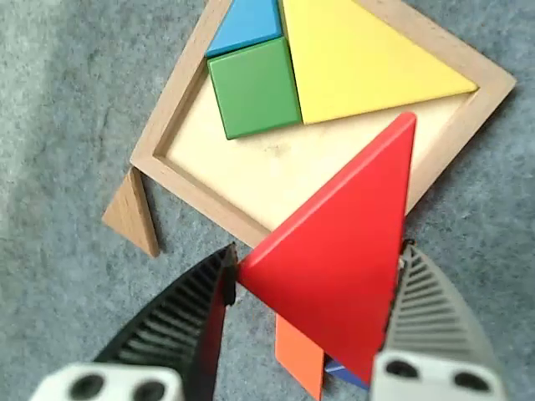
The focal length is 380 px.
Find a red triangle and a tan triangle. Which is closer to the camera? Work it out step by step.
Red triangle: pixel (343, 267), depth ≈ 11.9 cm
Tan triangle: pixel (135, 213), depth ≈ 19.2 cm
Depths: 11.9 < 19.2
Answer: red triangle
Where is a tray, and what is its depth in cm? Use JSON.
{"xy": [196, 200], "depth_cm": 18.3}
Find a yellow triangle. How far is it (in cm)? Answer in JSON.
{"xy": [359, 63], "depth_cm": 15.0}
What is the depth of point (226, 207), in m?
0.18
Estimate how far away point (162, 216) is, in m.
0.20
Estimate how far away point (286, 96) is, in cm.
15.8
